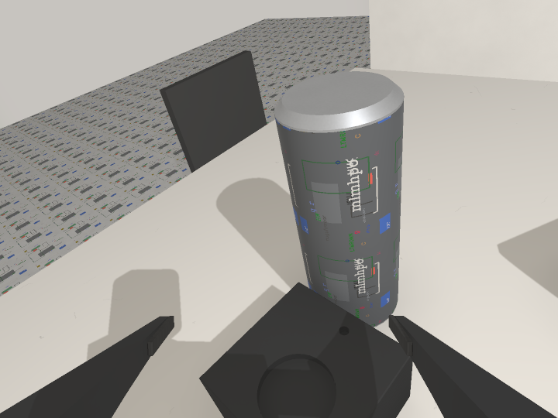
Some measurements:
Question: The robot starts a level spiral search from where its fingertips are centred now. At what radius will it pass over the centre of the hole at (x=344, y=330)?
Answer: 2.7 cm

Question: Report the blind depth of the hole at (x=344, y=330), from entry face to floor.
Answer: 0.4 cm

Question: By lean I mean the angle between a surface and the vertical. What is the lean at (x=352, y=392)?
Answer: 90 degrees

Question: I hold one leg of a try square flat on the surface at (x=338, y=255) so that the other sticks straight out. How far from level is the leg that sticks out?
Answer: 0 degrees

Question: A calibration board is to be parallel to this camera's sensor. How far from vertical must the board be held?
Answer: 37 degrees

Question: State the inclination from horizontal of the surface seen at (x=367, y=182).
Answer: 90 degrees

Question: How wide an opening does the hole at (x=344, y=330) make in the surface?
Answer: 0.5 cm

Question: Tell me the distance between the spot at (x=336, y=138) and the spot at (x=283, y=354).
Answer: 9.8 cm

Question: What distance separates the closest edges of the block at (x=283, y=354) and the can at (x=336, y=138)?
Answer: 0.6 cm

